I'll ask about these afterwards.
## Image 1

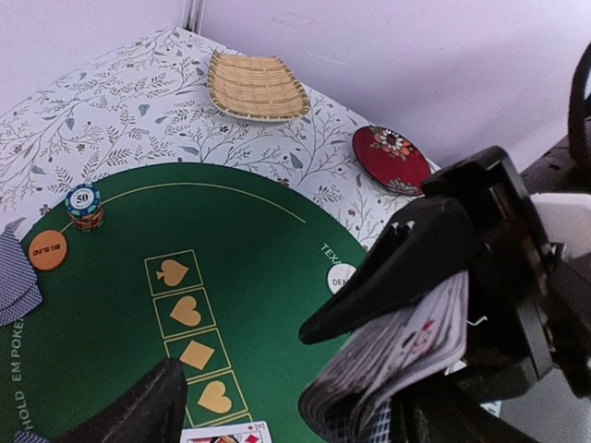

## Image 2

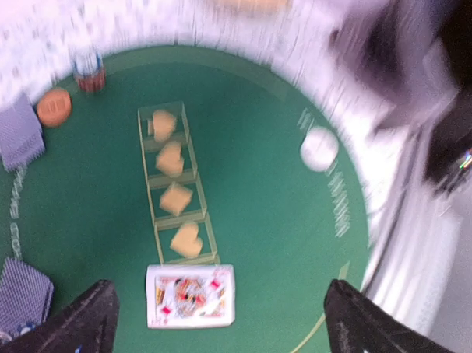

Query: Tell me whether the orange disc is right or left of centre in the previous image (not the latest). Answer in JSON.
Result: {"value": "left"}
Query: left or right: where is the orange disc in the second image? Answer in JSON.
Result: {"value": "left"}
